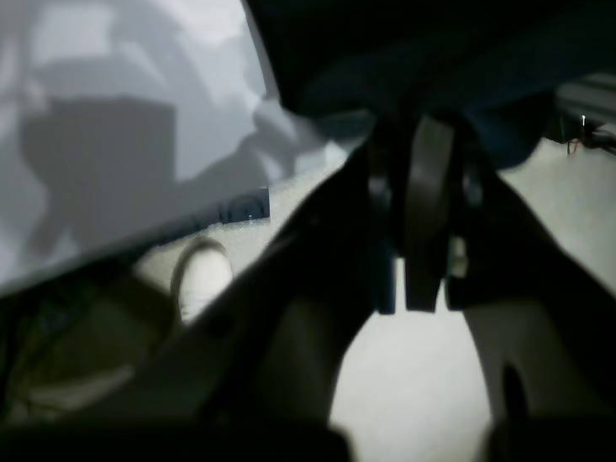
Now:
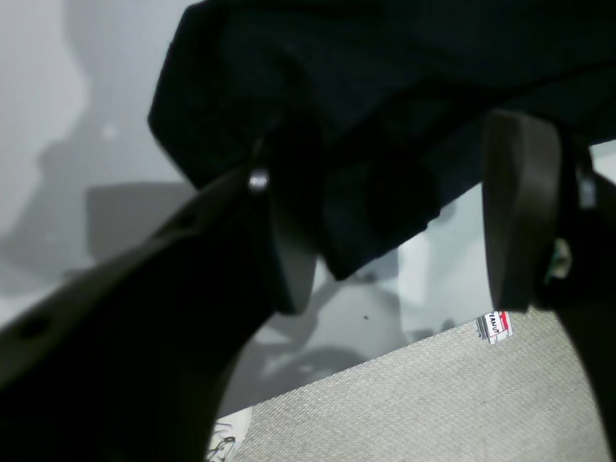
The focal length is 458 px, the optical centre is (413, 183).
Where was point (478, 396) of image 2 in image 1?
hidden
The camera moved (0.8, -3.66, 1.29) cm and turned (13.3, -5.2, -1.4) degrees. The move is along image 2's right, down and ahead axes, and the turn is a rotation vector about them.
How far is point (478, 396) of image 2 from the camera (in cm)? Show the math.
In image 1: hidden, so can't triangulate
Depth ~ 121.2 cm
